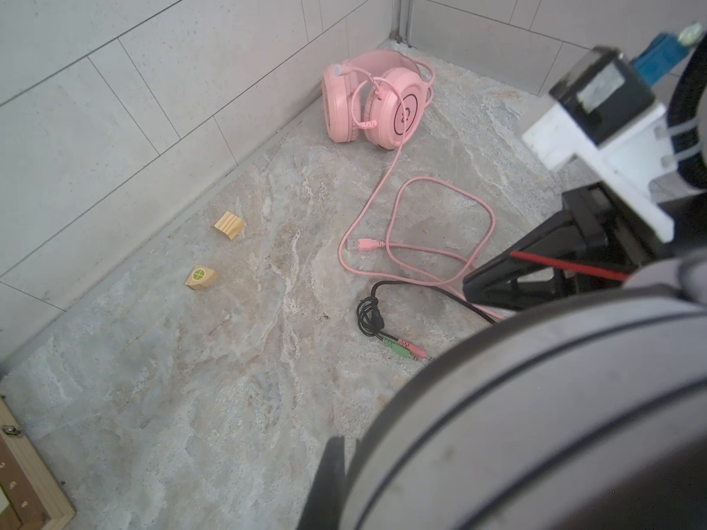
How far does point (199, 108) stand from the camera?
0.43m

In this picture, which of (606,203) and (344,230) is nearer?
(606,203)

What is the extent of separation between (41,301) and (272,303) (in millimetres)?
315

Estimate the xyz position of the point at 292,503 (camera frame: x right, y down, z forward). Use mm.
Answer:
(-61, 221, 279)

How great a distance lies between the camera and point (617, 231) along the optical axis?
0.18 m

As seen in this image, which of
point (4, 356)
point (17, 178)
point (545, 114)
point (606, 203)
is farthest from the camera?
point (4, 356)

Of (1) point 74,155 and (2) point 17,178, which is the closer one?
(2) point 17,178

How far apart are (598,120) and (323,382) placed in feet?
1.00

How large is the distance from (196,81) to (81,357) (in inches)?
14.65

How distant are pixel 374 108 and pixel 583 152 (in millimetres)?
324

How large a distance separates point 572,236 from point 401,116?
13.00 inches

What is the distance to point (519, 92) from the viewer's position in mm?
548

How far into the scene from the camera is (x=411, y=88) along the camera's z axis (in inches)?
16.90

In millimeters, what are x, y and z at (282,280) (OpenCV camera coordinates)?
(-97, 21, 396)

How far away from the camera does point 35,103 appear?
11.88 inches

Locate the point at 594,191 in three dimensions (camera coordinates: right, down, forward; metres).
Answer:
(0.160, -0.045, 0.205)

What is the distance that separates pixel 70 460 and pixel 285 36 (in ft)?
1.99

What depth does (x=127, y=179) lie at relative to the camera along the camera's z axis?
1.319 feet

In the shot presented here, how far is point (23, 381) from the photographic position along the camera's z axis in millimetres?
349

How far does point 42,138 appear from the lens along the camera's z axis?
31.7 centimetres

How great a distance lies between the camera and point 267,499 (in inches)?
11.10

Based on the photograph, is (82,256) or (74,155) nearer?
(74,155)

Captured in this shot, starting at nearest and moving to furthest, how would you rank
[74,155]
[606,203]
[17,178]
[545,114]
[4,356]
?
[545,114] < [606,203] < [17,178] < [74,155] < [4,356]
